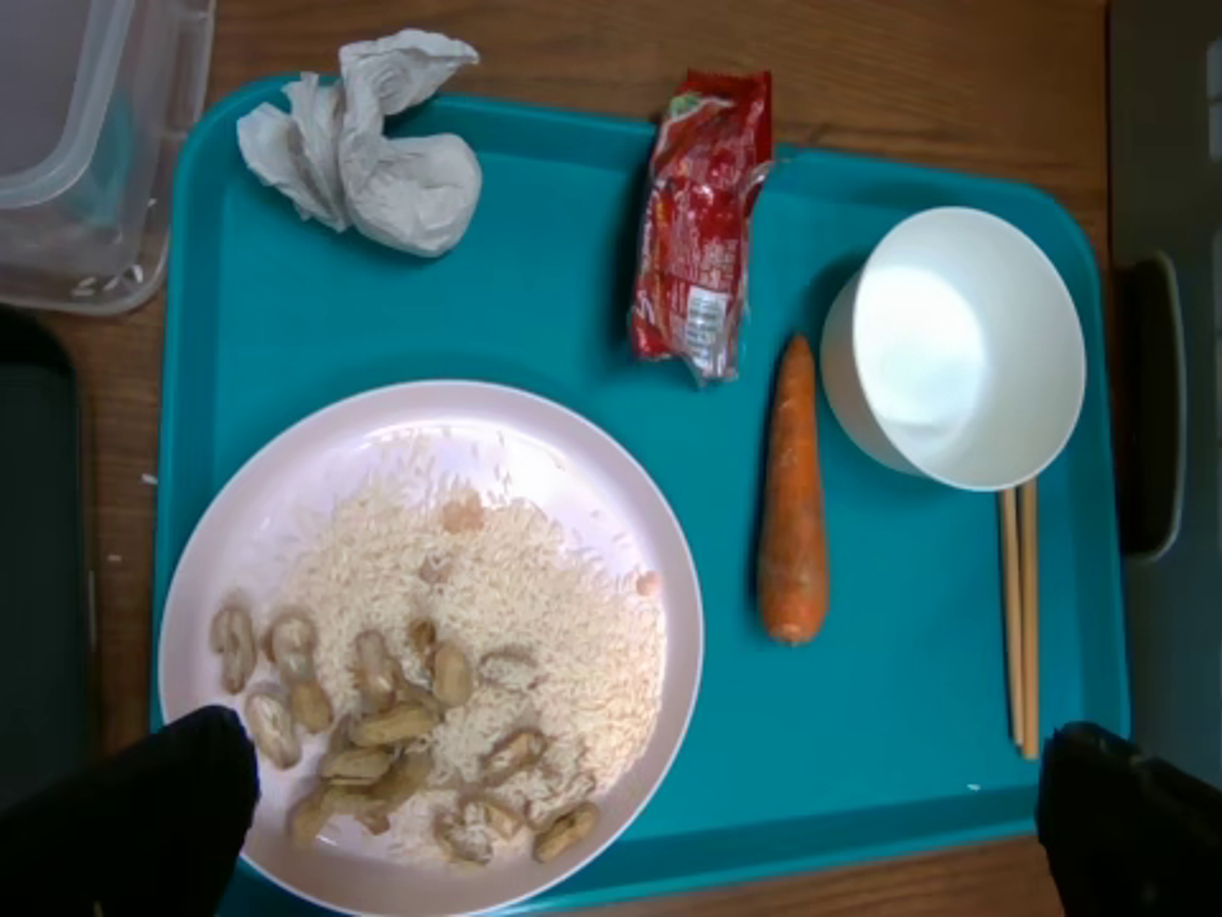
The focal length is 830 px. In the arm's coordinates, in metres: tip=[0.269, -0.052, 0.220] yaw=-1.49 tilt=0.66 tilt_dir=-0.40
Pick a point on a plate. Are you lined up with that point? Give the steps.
Plate: at (431, 640)
Going straight down, the gripper lands at: (445, 619)
Offset right in the image ~ -0.005 m
Offset up in the image ~ -0.007 m
Image right, in the arm's axes = (cos(yaw), sin(yaw)) = (cos(-1.49), sin(-1.49)) = (0.081, -0.997)
Image up, in the arm's axes = (-sin(yaw), cos(yaw)) = (0.997, 0.081)
Move = offset right * image right + offset up * image up = -0.005 * (0.081, -0.997) + (-0.007) * (0.997, 0.081) = (-0.007, 0.004) m
Target = tip + move = (0.269, -0.052) + (-0.007, 0.004) = (0.262, -0.048) m
Distance to move = sqrt((-0.007)**2 + 0.004**2) = 0.008 m
Lined up (within 0.02 m)? 0.008 < 0.02, so yes
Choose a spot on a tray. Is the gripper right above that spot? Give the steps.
Tray: at (902, 689)
Going straight down, the gripper lands at: (445, 619)
Offset right in the image ~ 0.203 m
Offset up in the image ~ -0.035 m
Image right, in the arm's axes = (cos(yaw), sin(yaw)) = (cos(-1.49), sin(-1.49)) = (0.081, -0.997)
Image up, in the arm's axes = (-sin(yaw), cos(yaw)) = (0.997, 0.081)
Move = offset right * image right + offset up * image up = 0.203 * (0.081, -0.997) + (-0.035) * (0.997, 0.081) = (-0.018, -0.205) m
Target = tip + move = (0.269, -0.052) + (-0.018, -0.205) = (0.251, -0.257) m
Distance to move = sqrt((-0.018)**2 + (-0.205)**2) = 0.206 m
Lined up (within 0.02 m)? 0.206 >= 0.02, so no
